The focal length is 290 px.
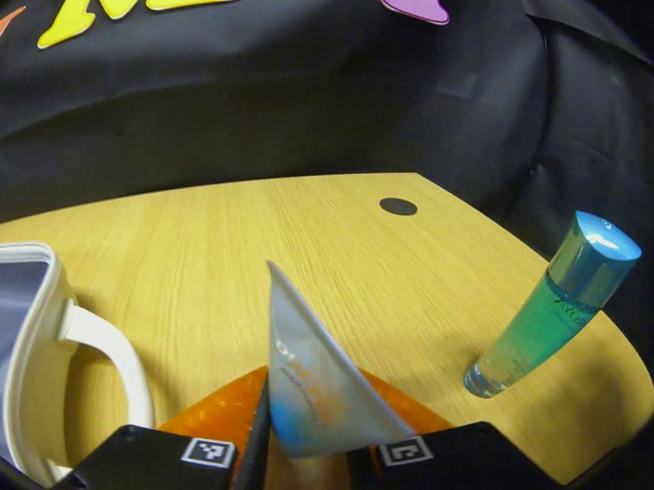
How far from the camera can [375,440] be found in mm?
70

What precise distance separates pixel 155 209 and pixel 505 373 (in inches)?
16.07

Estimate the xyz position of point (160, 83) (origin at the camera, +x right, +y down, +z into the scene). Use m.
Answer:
(-0.219, -0.250, 0.268)

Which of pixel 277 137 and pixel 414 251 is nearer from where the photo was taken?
pixel 414 251

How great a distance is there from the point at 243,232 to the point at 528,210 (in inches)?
24.77

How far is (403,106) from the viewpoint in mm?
403

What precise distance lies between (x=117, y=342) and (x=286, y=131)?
1.202 ft

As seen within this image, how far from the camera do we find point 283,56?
30.3 cm

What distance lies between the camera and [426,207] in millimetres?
375

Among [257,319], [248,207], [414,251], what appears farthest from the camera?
[248,207]

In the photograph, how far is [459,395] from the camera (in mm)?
147

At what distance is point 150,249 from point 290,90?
0.300 m

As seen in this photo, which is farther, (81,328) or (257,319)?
(257,319)

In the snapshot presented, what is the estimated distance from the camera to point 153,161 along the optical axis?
333mm

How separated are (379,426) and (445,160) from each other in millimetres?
532

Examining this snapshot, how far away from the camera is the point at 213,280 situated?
0.226 metres

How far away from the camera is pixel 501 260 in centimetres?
28.2

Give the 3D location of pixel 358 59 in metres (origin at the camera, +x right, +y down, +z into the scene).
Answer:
(0.052, -0.319, 0.336)

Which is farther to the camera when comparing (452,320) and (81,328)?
(452,320)

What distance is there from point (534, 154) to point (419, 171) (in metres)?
0.357

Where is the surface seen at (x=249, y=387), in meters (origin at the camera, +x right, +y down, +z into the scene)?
(-0.035, 0.076, 0.112)

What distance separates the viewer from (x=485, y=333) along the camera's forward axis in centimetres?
19.4

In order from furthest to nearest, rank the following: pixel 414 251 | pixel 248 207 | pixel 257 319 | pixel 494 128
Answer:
pixel 494 128 > pixel 248 207 > pixel 414 251 > pixel 257 319
